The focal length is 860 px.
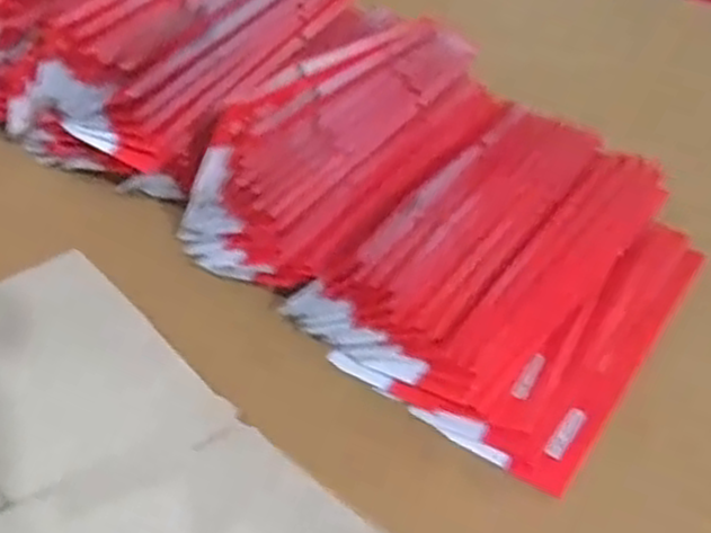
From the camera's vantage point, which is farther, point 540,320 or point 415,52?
point 415,52

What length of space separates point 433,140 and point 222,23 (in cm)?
22.0

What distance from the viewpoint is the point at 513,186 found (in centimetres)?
78.5

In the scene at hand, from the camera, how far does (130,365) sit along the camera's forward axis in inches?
26.23

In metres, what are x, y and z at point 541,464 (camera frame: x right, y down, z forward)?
(0.140, 0.150, 0.658)

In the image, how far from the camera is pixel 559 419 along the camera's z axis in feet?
2.247

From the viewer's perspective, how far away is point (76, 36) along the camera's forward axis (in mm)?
725

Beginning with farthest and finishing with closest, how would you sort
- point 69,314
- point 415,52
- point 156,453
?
point 415,52, point 69,314, point 156,453

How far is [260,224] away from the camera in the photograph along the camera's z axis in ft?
2.287

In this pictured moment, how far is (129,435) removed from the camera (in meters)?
0.623

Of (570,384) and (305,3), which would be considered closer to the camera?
(570,384)

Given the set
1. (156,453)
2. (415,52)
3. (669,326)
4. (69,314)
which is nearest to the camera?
(156,453)

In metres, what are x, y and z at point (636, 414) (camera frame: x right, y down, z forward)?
(0.224, 0.120, 0.713)

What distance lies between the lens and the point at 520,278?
0.721 metres

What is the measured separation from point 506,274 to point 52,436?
0.379 meters

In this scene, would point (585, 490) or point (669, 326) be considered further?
point (669, 326)

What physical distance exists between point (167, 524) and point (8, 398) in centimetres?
16.8

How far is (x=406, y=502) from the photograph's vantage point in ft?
2.042

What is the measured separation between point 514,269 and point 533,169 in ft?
0.424

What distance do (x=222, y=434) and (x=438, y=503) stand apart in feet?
0.549

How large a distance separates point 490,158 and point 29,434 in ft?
1.528

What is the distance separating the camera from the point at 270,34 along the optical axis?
32.90 inches

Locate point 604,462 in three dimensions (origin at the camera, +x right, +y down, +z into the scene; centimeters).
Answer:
(19.1, 15.2, 67.6)
